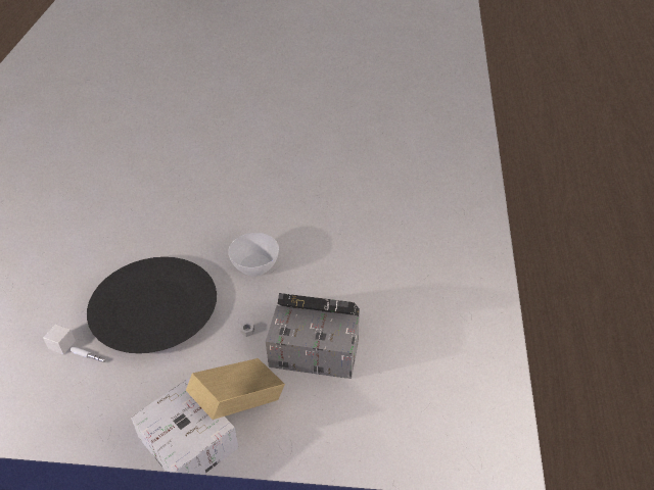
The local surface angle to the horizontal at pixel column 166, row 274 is 19°.
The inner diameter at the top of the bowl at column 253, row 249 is 8 centimeters.
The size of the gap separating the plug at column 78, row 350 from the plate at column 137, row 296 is 2 centimeters.
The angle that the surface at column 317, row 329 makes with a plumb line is 90°.
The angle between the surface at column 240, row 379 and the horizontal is 31°.
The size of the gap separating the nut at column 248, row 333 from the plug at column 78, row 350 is 21 centimeters.
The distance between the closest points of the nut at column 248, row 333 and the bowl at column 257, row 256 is 9 centimeters.
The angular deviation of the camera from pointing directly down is 46°.
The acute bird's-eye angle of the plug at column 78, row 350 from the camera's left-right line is 22°.
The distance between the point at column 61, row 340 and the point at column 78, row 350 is 3 centimeters.
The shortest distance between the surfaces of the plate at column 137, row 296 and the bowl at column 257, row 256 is 4 centimeters.
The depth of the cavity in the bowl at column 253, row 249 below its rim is 4 centimeters.
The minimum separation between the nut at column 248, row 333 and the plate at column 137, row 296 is 5 centimeters.
